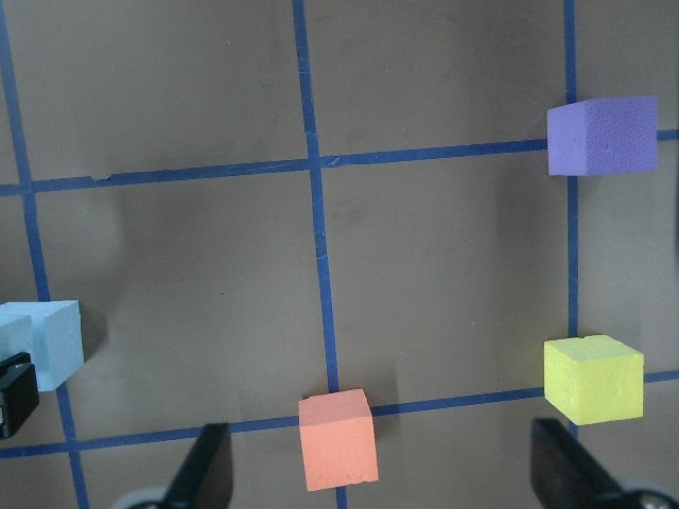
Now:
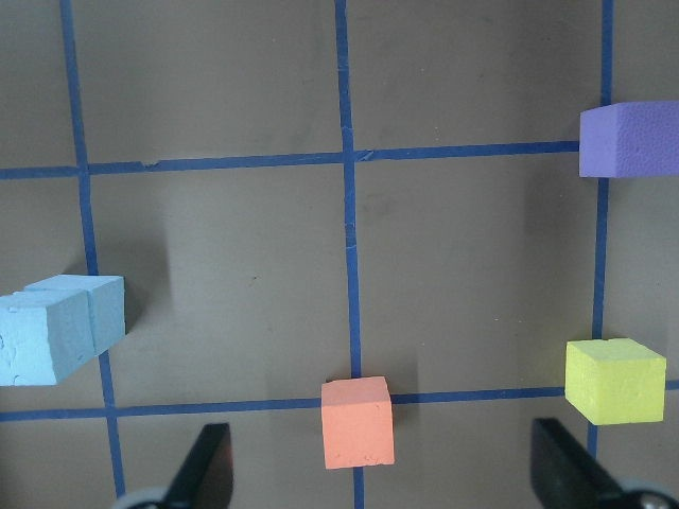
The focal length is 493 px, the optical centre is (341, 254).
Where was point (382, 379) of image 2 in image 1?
[361, 392]
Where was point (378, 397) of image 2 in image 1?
[358, 412]
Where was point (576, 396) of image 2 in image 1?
[557, 396]
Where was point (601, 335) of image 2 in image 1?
[577, 333]
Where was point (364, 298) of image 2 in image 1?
[338, 309]
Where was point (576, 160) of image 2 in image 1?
[545, 159]
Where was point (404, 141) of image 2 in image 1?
[371, 145]
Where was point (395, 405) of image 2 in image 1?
[375, 418]
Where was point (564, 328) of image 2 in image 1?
[541, 328]
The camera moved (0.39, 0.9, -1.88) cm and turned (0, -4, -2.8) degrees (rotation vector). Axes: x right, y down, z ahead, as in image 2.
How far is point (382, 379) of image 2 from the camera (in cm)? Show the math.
Match in image 1: (361, 392)
Lens distortion: small
Without the rotation = (361, 392) rotated by (0, 4, 2.8) degrees = (389, 394)
Shift in y = 394 - 379 = 15 px
Pixels from centre = 394 - 254 = 140 px
Depth = (focal length × move down - pixels from centre × move ahead) / shift = (493 × 0.9 - 140 × (-1.88)) / 15 = (443.7 - (-263.2)) / 15 = 706.9 / 15 = 47.1 cm
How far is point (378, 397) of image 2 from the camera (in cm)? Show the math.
Match in image 1: (358, 412)
Lens distortion: small
Without the rotation = (358, 412) rotated by (0, 4, 2.8) degrees = (385, 414)
Shift in y = 414 - 397 = 17 px
Pixels from centre = 414 - 254 = 160 px
Depth = (focal length × move down - pixels from centre × move ahead) / shift = (493 × 0.9 - 160 × (-1.88)) / 17 = (443.7 - (-300.8)) / 17 = 744.5 / 17 = 43.8 cm
